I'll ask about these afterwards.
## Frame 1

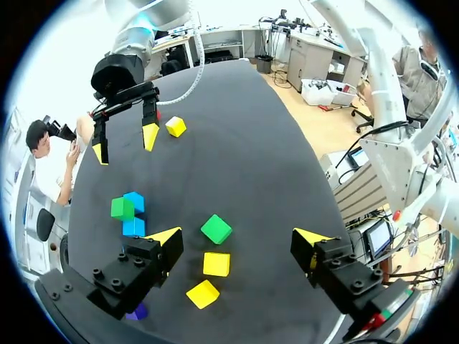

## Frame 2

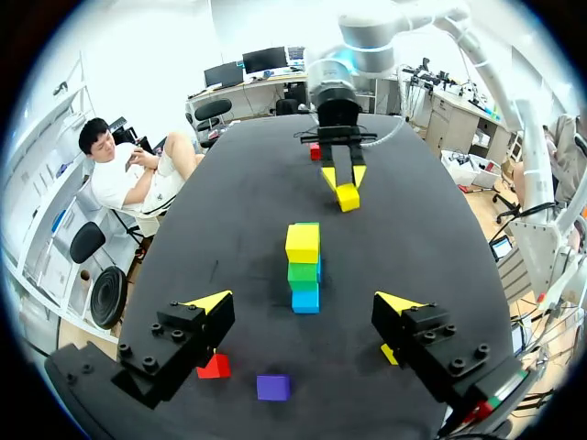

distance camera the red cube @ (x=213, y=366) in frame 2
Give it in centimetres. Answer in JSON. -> {"value_cm": 15.8}
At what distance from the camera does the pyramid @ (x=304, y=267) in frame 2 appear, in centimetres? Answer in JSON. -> {"value_cm": 20.1}
